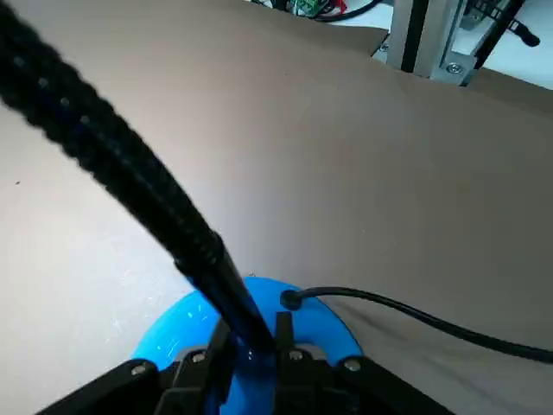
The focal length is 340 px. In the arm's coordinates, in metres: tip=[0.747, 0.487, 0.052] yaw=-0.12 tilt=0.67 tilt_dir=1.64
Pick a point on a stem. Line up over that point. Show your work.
Stem: pixel (142, 186)
Where the gripper would land: (259, 326)
Offset right in the image ≈ 0.004 m
Offset up in the image ≈ -0.001 m
Image right, in the arm's axes = (cos(yaw), sin(yaw)) = (cos(-0.12), sin(-0.12)) = (0.993, -0.120)
Image up, in the arm's axes = (-sin(yaw), cos(yaw)) = (0.120, 0.993)
Move = offset right · image right + offset up · image up = 0.004 · (0.993, -0.120) + (-0.001) · (0.120, 0.993) = (0.004, -0.001) m
Goal = tip + move = (0.747, 0.487) + (0.004, -0.001) = (0.751, 0.486) m
Length of the move = √(0.004² + (-0.001)²) = 0.004 m
Lined up before the move (within 0.02 m)? 0.004 < 0.02, so yes
